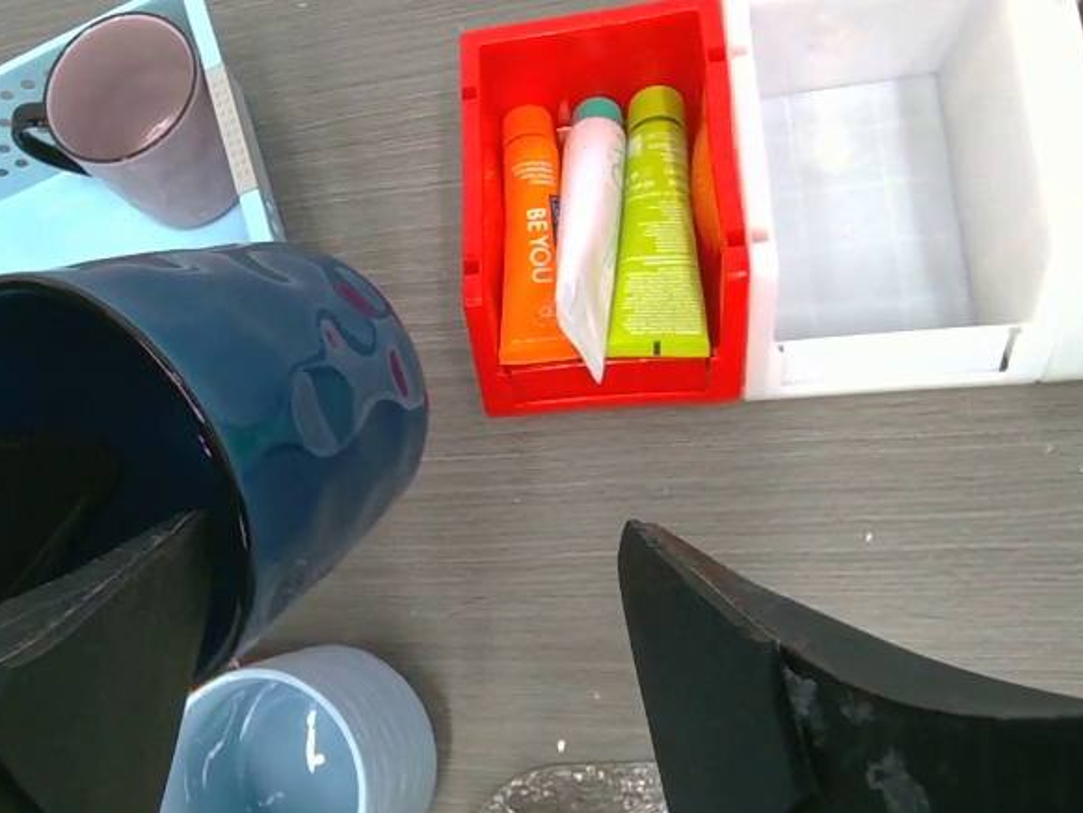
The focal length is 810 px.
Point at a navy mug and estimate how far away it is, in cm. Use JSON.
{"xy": [222, 358], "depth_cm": 14.6}
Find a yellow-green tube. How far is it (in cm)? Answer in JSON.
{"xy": [661, 315], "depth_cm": 36.8}
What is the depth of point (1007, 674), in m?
0.34
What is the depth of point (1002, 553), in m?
0.35
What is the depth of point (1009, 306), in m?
0.34
